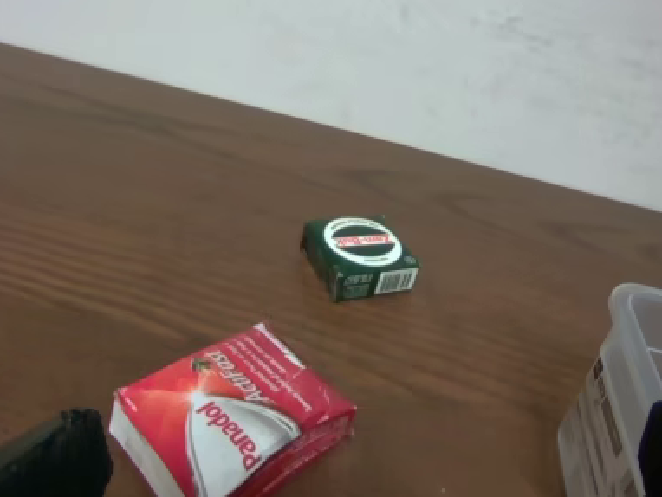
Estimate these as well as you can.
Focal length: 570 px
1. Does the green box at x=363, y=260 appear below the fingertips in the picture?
no
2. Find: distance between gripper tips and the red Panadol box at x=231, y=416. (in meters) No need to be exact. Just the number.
0.16
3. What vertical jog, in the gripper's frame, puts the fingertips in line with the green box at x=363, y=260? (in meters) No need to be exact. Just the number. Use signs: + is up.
-0.11
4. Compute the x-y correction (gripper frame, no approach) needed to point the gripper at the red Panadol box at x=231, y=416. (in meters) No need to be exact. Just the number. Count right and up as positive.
-0.05, -0.10
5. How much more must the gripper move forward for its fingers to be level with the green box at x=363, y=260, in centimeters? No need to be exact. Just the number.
26
